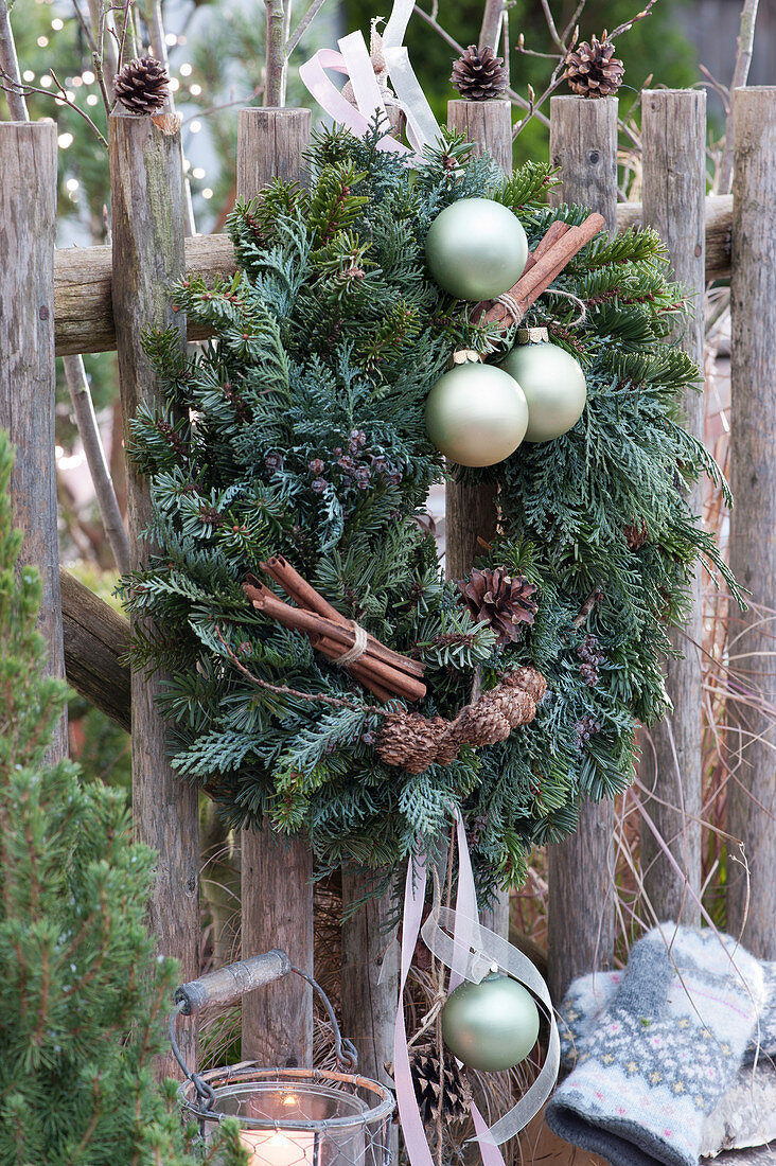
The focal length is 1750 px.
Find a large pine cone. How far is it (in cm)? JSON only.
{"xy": [499, 602], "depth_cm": 102.7}
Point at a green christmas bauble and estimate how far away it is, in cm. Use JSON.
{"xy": [476, 414], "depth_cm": 98.7}
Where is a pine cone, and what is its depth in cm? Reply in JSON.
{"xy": [437, 1091], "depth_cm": 109.3}
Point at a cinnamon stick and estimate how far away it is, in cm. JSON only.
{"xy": [336, 637], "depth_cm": 98.9}
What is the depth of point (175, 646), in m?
1.03
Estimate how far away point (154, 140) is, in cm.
101.3
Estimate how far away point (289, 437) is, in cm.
98.8
